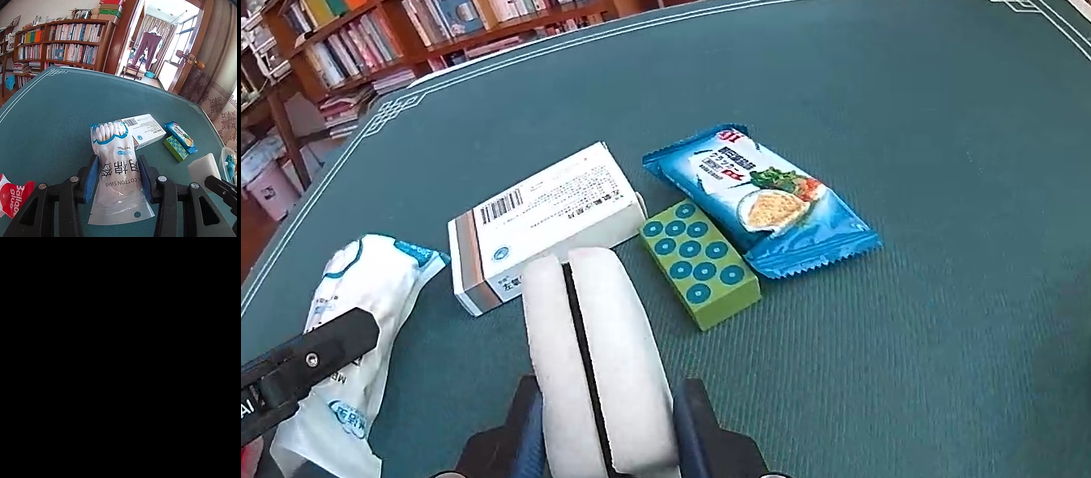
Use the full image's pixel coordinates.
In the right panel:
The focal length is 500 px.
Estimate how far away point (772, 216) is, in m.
0.193
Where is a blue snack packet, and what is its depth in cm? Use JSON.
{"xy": [762, 198], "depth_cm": 20.2}
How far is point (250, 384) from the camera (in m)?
0.112
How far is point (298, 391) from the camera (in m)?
0.148
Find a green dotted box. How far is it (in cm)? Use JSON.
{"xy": [698, 263], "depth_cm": 20.2}
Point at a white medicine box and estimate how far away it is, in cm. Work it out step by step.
Pixel: (543, 223)
Opposite edges: (453, 271), (628, 182)
Size in pixels = sqrt((628 - 453)^2 + (271 - 182)^2) = 196 px
True size ≈ 10.1 cm
Distance from the camera = focal length * true size / size in pixels = 500 * 10.1 / 196 = 25.8 cm
